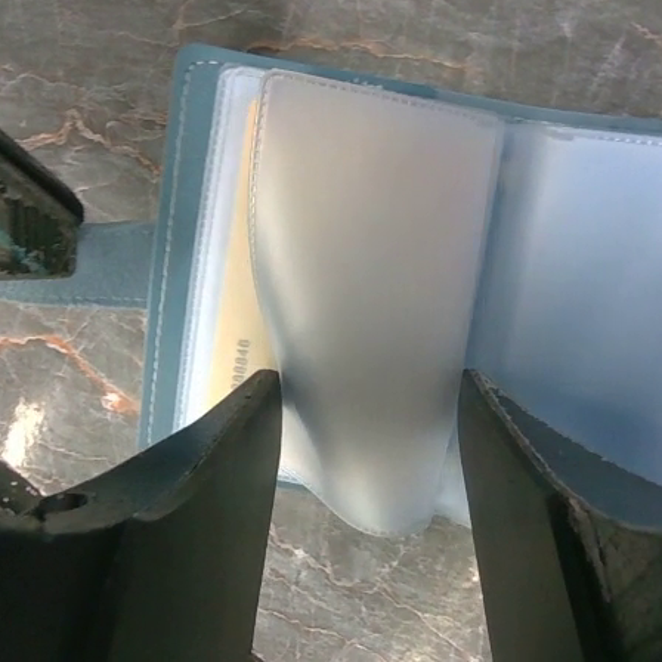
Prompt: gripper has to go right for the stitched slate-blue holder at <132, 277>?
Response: no

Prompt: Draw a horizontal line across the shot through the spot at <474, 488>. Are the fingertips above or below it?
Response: above

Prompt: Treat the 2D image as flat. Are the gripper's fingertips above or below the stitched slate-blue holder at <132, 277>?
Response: below

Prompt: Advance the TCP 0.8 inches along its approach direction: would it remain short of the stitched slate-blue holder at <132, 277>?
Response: yes

